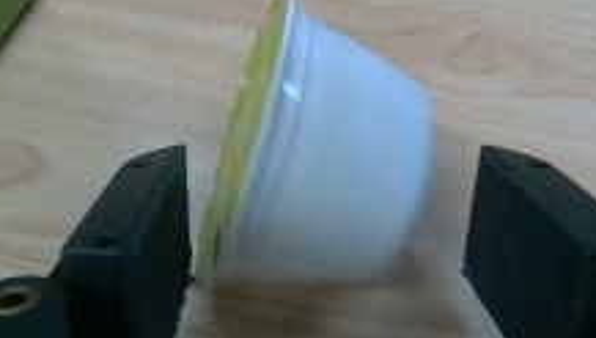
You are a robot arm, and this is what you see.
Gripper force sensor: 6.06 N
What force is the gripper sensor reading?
The gripper force sensor reads 6.06 N.
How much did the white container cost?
Can't tell from the photo.
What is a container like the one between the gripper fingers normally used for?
A container like this is normally used to hold food.
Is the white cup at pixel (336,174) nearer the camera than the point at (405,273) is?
yep
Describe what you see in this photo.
A white tapered container with a yellow-green lid lies on its side on a light wood-grain surface. Two dark gripper fingers are on either side of it, and a bit of something green shows in the top left corner. The picture is somewhat blurry.
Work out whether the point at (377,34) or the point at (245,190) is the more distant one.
point at (377,34)
